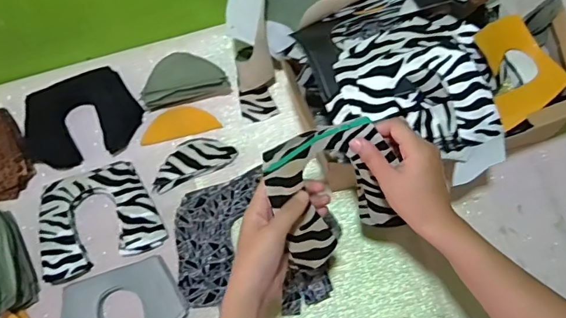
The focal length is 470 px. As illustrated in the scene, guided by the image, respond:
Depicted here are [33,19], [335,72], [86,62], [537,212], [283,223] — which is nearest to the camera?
[283,223]

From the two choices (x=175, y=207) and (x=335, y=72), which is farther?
(x=175, y=207)

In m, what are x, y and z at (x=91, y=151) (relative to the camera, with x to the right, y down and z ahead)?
(-0.268, -0.010, 0.685)

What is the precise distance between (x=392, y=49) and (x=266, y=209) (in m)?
0.23

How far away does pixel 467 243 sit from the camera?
412 mm

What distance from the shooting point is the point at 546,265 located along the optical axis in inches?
21.95

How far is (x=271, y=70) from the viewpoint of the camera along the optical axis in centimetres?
65.1

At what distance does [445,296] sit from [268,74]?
376 mm

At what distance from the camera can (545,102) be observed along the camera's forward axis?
1.716 feet

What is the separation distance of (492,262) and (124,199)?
1.502 feet

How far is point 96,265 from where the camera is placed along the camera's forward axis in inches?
24.93

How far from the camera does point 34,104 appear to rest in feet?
2.30

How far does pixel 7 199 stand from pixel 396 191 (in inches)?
21.44

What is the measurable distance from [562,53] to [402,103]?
0.22 meters

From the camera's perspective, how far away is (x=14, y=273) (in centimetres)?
59.6

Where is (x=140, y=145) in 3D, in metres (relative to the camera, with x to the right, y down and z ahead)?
(-0.200, -0.018, 0.683)

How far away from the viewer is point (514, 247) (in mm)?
574

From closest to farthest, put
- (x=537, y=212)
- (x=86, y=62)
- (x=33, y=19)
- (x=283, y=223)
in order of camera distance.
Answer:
(x=283, y=223), (x=537, y=212), (x=33, y=19), (x=86, y=62)

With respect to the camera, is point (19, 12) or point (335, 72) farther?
point (19, 12)

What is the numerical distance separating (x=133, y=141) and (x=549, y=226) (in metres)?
0.58

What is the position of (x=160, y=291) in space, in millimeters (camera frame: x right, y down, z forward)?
(-151, 166, 593)

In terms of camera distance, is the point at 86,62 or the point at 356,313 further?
the point at 86,62

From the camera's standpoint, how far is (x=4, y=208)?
2.209ft
